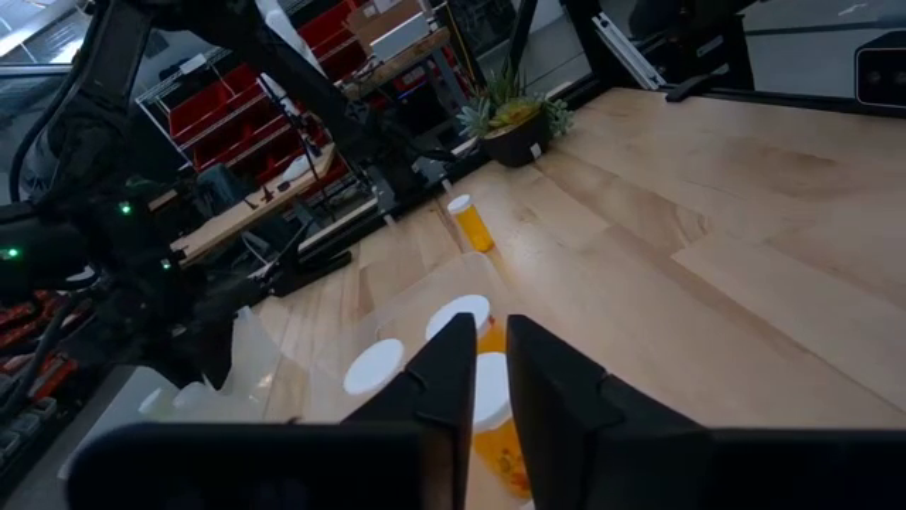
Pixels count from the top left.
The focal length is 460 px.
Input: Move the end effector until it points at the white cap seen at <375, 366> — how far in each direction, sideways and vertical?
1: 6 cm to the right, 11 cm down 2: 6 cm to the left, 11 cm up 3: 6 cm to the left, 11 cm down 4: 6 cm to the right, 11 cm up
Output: 3
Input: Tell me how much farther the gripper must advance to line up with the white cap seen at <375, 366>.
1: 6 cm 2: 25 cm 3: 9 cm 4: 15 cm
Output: 4
